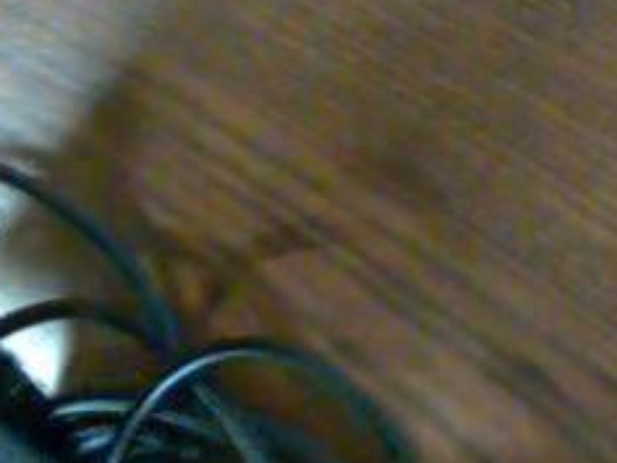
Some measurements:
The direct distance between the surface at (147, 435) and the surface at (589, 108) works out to 8.6 centimetres.
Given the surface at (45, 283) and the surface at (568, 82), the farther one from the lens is the surface at (45, 283).
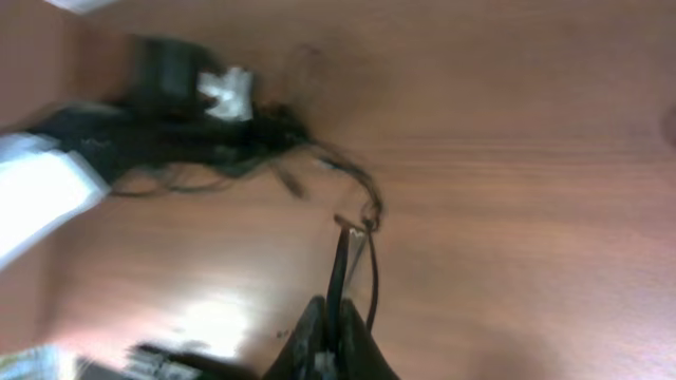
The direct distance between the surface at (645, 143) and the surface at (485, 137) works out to 15.1 centimetres.
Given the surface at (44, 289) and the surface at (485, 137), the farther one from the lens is the surface at (44, 289).
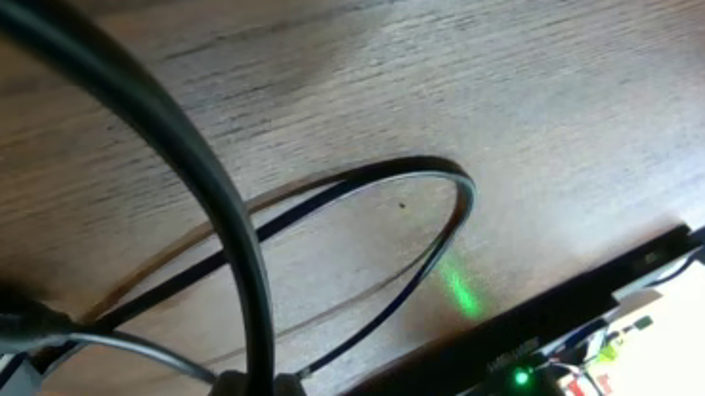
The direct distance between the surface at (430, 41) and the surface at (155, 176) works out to 5.3 centimetres.
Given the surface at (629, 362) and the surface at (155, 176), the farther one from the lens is the surface at (629, 362).
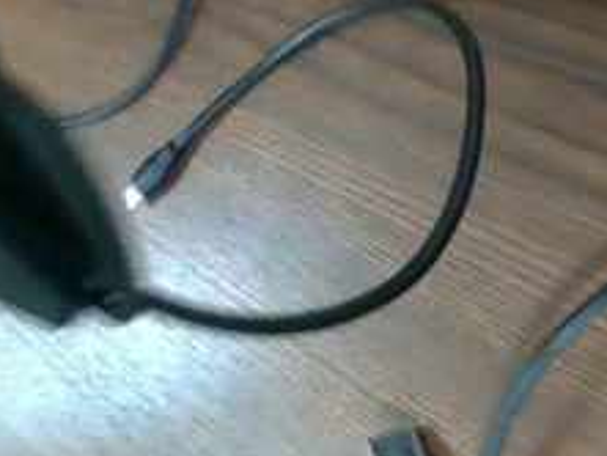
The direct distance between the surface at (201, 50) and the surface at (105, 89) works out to 5.2 centimetres.
